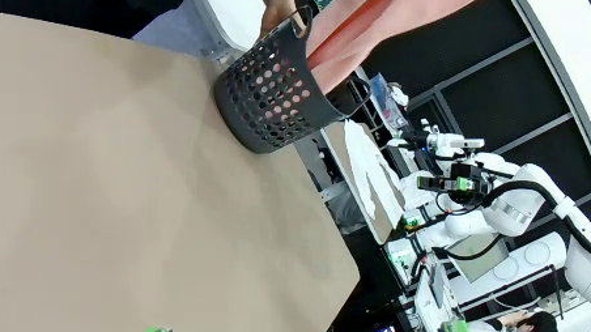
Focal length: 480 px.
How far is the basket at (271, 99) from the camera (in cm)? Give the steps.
Actual size ≈ 19.5 cm
Opposite edges: (252, 48), (313, 131)
Size in the image = √((313 - 252)² + (131 - 48)²) = 103 px
Distance = focal length · actual size / size in the image = 480 · 19.5 / 103 = 90.9 cm
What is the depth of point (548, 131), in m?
4.31
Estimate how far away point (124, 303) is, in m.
0.46
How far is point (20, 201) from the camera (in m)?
0.39
